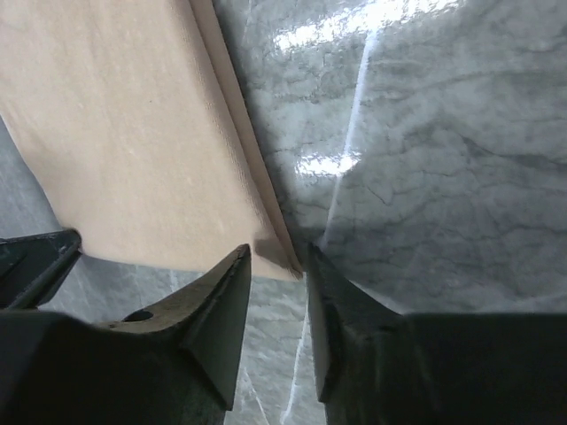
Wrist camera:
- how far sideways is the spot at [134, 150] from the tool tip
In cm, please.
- 7.9 centimeters left.
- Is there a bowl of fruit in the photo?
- No, there is no bowl of fruit in view.
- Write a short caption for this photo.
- Black gripper fingers reach the corner of a folded tan cloth on a grey marbled surface.
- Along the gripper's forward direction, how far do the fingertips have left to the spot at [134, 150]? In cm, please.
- 6.1 centimeters.
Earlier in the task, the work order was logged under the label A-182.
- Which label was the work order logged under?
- A-182
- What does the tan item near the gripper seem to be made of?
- Fabric
